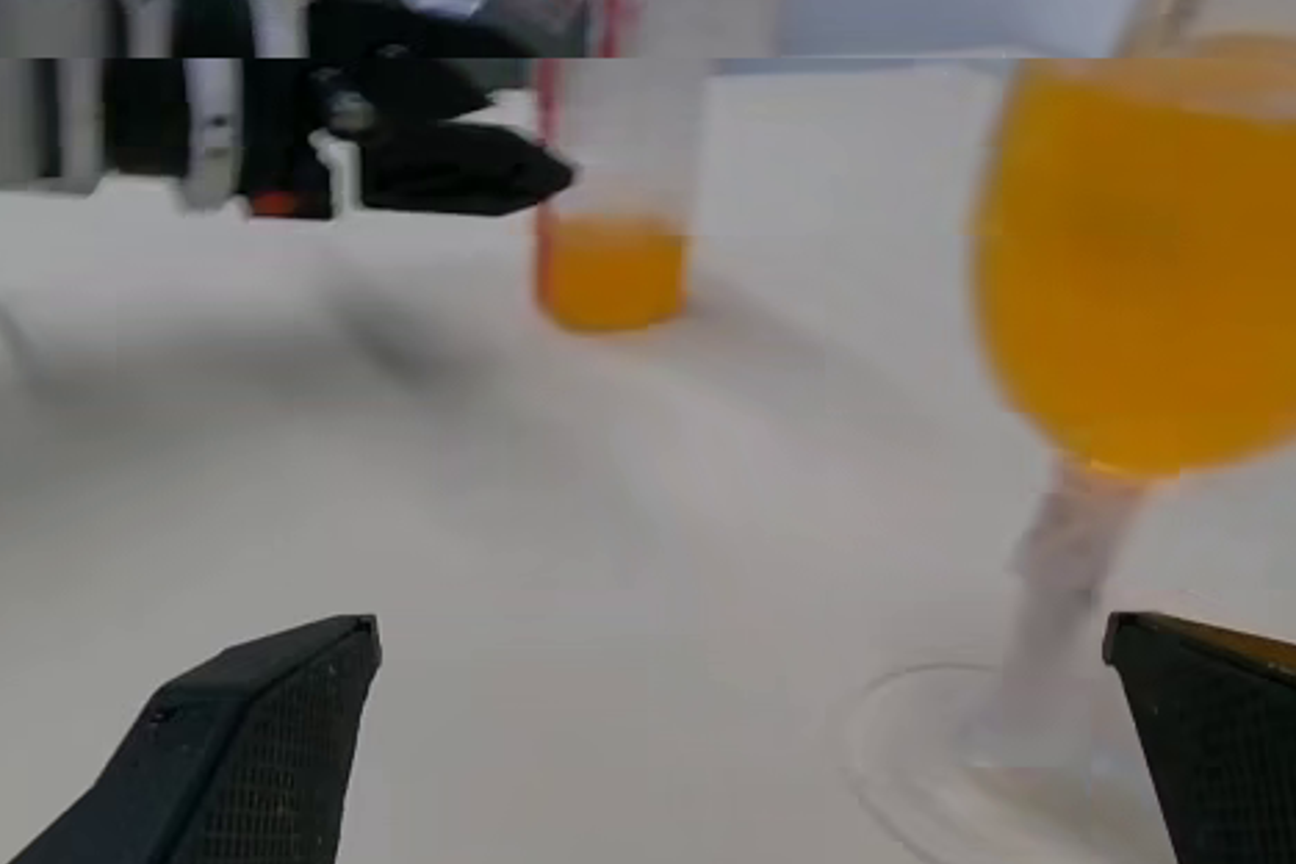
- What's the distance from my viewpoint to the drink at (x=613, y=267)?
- around 41.1 centimetres
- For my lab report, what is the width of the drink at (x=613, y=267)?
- around 5.4 centimetres
